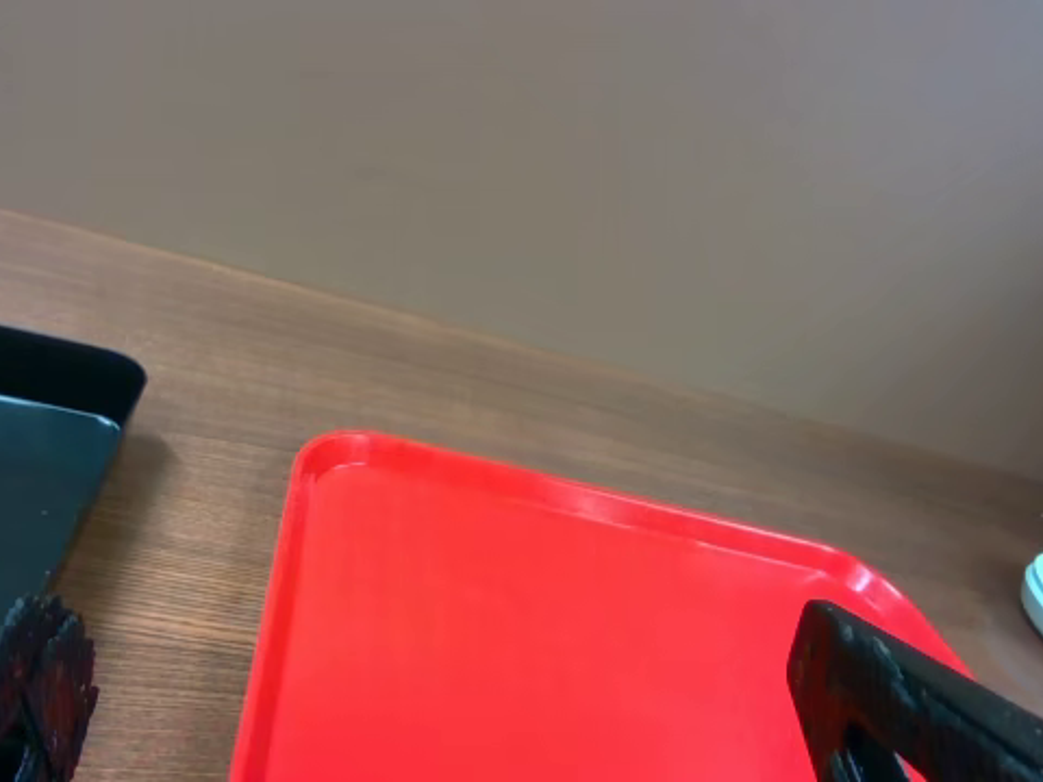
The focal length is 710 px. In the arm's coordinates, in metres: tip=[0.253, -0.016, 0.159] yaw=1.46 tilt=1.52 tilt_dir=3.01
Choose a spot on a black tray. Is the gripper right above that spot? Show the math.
Black tray: at (11, 400)
Where the gripper would land: below the picture
Gap right in the picture ≈ -0.173 m
Gap up in the picture ≈ 0.243 m
Picture right, in the arm's axes = (cos(yaw), sin(yaw)) = (cos(1.46), sin(1.46)) = (0.111, 0.994)
Picture up, in the arm's axes = (-sin(yaw), cos(yaw)) = (-0.994, 0.111)
Move = gap right × picture right + gap up × picture up = -0.173 × (0.111, 0.994) + 0.243 × (-0.994, 0.111) = (-0.261, -0.145) m
Goal = tip + move = (0.253, -0.016) + (-0.261, -0.145) = (-0.008, -0.161) m
Length of the move = √((-0.261)² + (-0.145)²) = 0.299 m
Lined up (within 0.02 m)? 0.299 ≥ 0.02, so no
